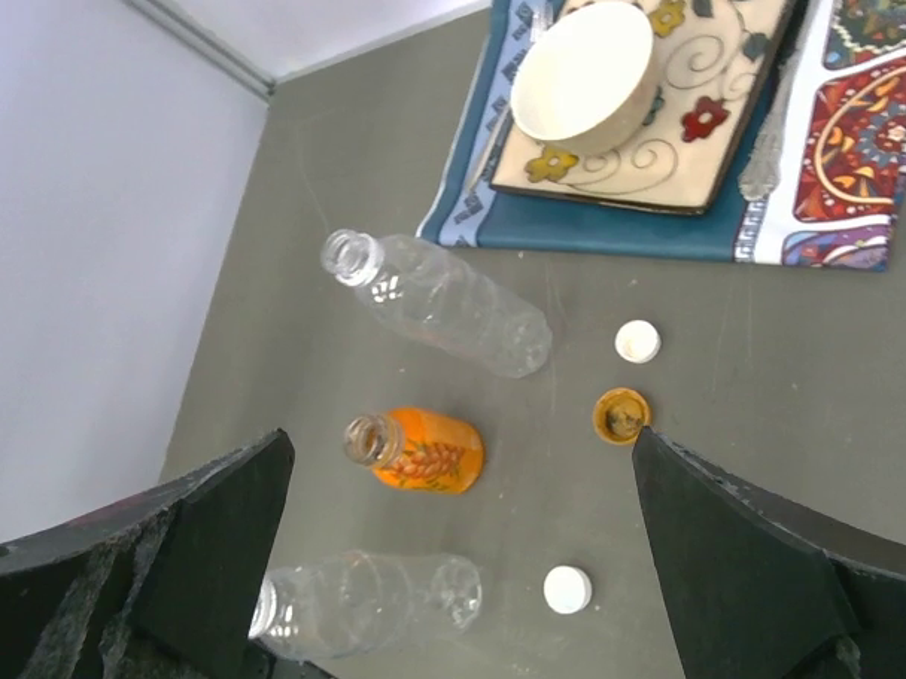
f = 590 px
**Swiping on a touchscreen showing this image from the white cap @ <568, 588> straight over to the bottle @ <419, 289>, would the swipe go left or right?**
left

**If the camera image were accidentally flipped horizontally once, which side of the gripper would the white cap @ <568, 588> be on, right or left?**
left

